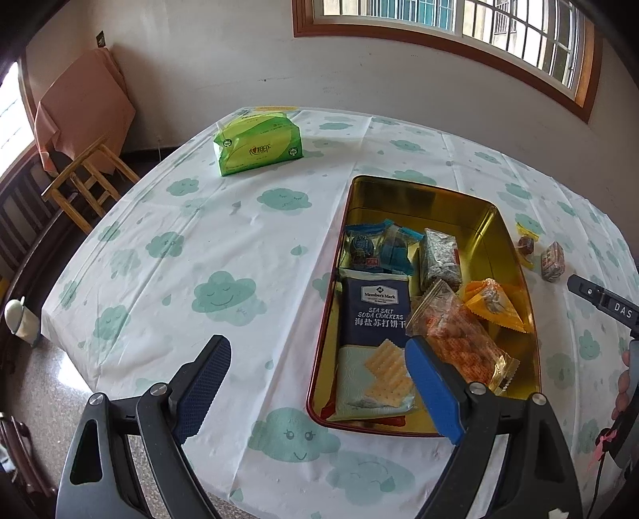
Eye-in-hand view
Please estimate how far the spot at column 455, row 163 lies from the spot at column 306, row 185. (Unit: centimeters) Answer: Around 27.9 centimeters.
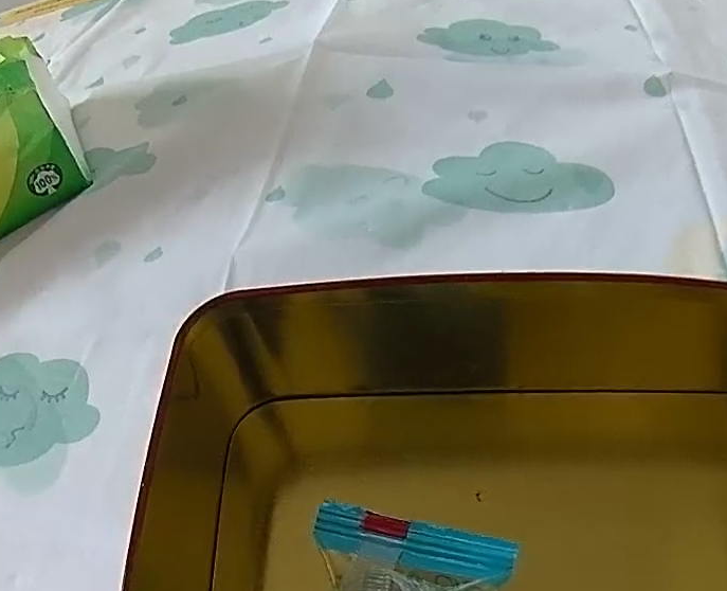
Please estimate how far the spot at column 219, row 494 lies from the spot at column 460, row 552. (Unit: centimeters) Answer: Around 6.4 centimeters.
